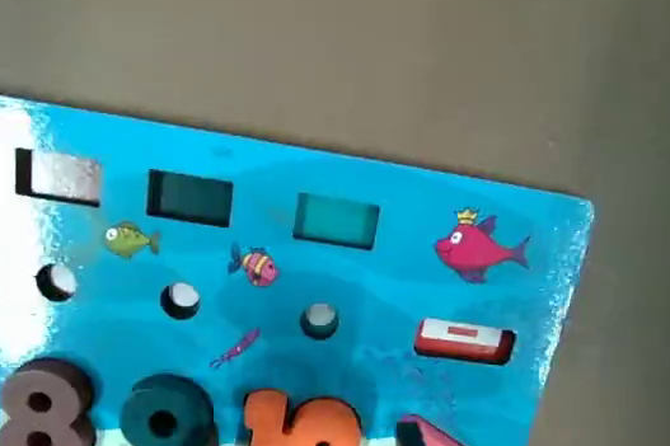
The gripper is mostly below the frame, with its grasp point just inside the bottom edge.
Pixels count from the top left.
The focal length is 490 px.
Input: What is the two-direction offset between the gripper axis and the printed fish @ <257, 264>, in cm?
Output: 1.7 centimeters left and 5.5 centimeters up
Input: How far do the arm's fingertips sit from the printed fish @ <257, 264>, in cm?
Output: ~5.8 centimeters
